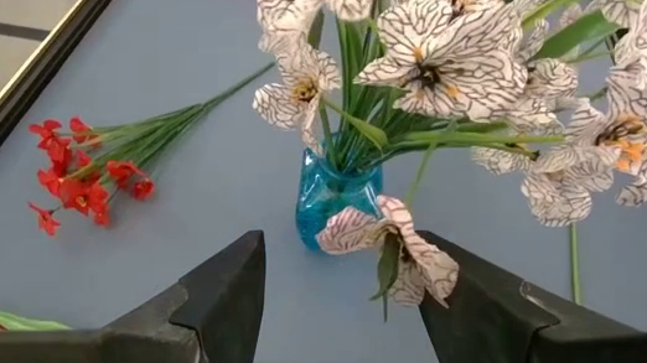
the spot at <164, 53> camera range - 20 in.
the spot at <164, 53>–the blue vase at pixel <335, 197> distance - 13 in.
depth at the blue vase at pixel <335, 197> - 12 in.
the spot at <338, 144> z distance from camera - 11 in.
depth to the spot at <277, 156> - 17 in.
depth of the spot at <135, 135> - 16 in.
